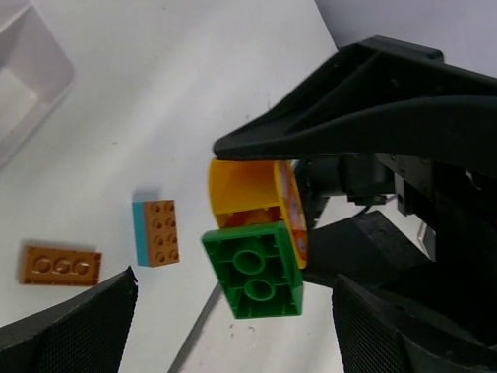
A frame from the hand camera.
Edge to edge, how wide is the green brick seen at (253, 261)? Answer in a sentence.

The green brick seen at (253, 261) measures 3.4 cm across.

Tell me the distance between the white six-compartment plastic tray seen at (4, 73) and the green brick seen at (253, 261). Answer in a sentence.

Taking depth into account, the white six-compartment plastic tray seen at (4, 73) and the green brick seen at (253, 261) are 27.4 cm apart.

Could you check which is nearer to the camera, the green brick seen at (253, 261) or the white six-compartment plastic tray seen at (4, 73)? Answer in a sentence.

Of the green brick seen at (253, 261) and the white six-compartment plastic tray seen at (4, 73), the one in front from the camera's view is the green brick.

